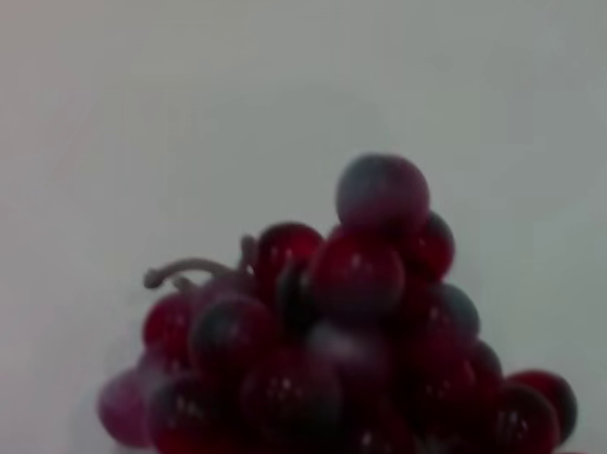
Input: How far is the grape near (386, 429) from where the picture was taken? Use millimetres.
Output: Depth: 199 millimetres.
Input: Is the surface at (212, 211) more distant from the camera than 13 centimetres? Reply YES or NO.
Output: YES
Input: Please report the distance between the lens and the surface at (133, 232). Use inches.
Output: Close to 11.4 inches.
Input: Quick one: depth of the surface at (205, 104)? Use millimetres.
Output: Its depth is about 322 millimetres.
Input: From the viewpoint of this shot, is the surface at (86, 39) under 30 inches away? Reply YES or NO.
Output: YES
